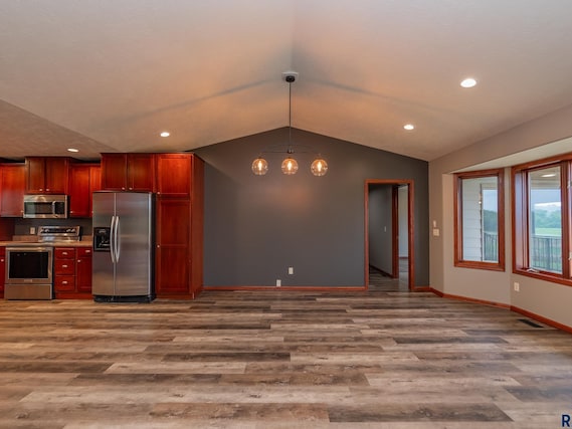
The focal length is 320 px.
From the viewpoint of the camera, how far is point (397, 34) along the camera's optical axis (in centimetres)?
267

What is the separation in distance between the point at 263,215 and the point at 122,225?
7.83 ft

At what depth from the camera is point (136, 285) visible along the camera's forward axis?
5.13m

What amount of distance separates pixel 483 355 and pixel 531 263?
2279 millimetres

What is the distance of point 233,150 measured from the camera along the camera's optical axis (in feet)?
19.8

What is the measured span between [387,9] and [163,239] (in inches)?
177

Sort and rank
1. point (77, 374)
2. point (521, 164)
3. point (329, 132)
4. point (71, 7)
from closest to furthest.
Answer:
1. point (71, 7)
2. point (77, 374)
3. point (521, 164)
4. point (329, 132)

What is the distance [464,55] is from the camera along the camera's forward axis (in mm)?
2776

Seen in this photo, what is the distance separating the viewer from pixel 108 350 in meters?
3.26

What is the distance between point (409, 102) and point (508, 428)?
10.7ft

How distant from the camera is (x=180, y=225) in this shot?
212 inches

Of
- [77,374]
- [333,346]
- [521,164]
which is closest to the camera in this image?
[77,374]

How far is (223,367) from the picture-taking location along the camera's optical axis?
2908mm

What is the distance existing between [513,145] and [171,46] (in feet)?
13.1

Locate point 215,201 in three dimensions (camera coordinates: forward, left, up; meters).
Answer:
(6.03, 1.31, 0.24)

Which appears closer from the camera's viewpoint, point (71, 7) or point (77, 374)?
point (71, 7)

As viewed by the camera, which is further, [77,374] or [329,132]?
[329,132]

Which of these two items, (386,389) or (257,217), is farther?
(257,217)

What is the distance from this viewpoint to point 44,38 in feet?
8.01

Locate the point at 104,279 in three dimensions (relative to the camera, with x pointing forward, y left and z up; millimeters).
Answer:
(5123, 2896, -1039)

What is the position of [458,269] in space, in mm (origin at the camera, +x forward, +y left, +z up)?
(5448, -2876, -921)

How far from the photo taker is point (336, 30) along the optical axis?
111 inches

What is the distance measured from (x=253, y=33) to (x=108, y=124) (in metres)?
2.40
